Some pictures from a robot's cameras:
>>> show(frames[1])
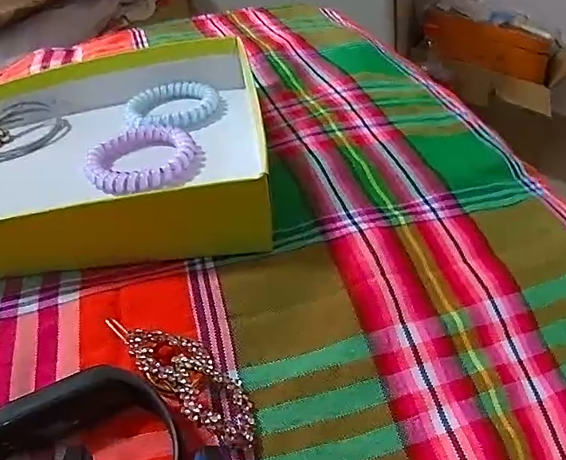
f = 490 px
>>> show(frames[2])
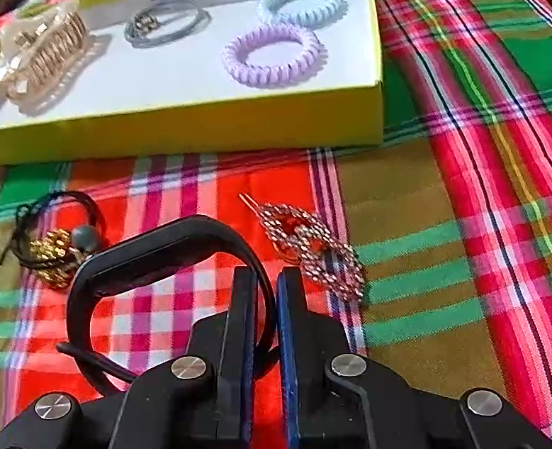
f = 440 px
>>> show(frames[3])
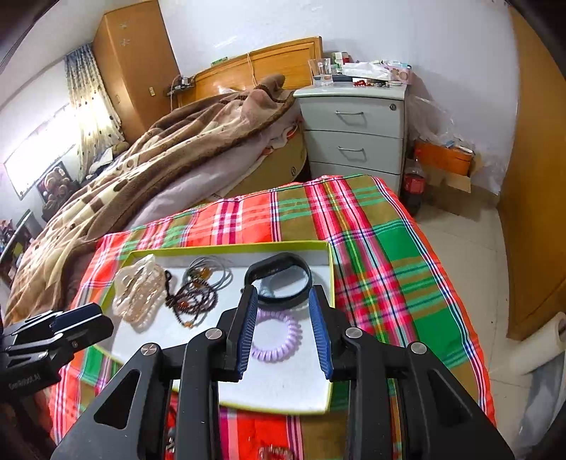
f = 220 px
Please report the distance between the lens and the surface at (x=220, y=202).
0.331 metres
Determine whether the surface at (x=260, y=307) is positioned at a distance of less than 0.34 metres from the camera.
yes
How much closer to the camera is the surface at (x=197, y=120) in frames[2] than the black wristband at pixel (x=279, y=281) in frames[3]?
0.039 metres
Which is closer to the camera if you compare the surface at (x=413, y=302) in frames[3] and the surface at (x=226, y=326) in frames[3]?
the surface at (x=226, y=326) in frames[3]
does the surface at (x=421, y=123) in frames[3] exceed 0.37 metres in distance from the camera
yes
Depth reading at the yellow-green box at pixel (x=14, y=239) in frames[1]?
0.162 metres
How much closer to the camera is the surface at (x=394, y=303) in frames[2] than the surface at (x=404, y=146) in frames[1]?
0.089 metres
